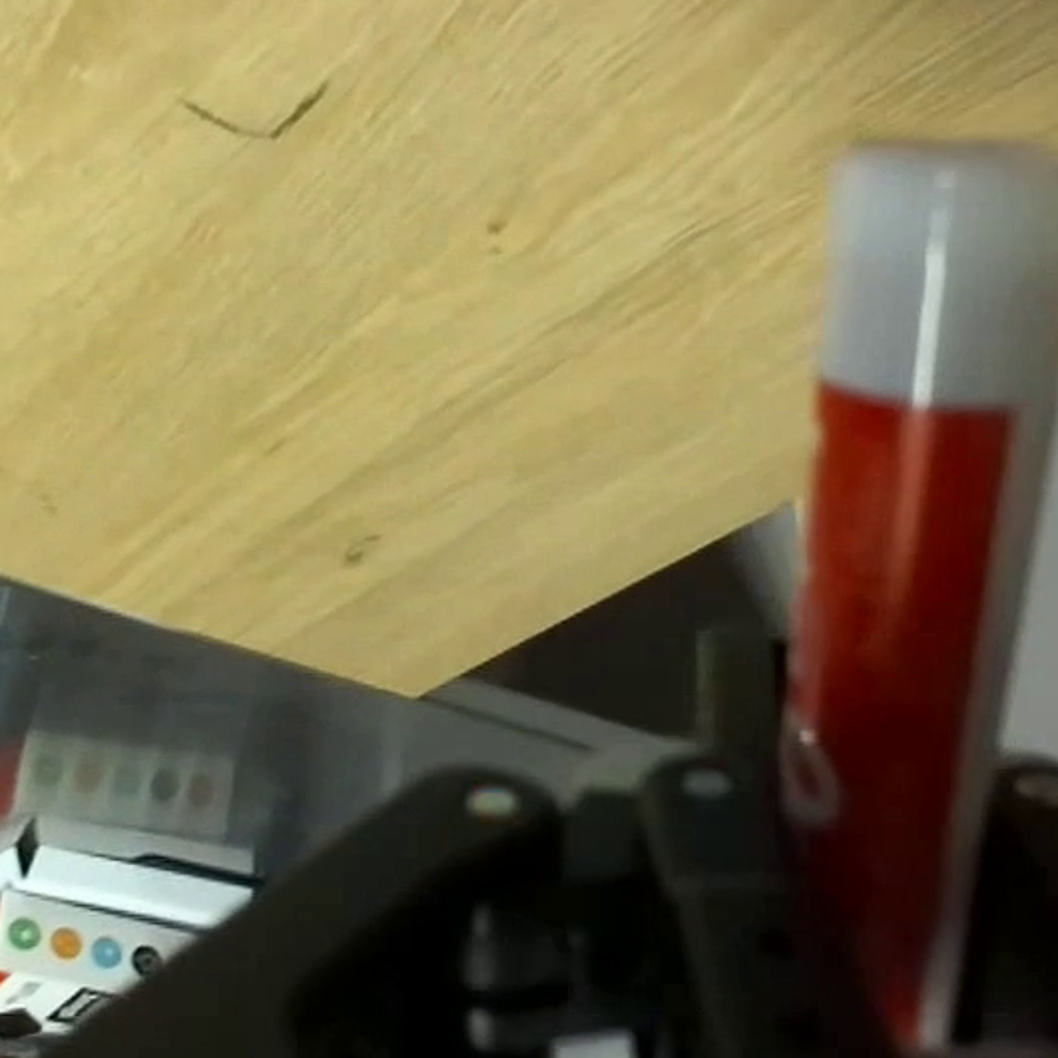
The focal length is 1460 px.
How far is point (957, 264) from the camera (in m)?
0.106
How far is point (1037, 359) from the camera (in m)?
0.110
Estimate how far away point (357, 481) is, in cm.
54.0
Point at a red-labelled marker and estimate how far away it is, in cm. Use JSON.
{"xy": [963, 214], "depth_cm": 10.5}
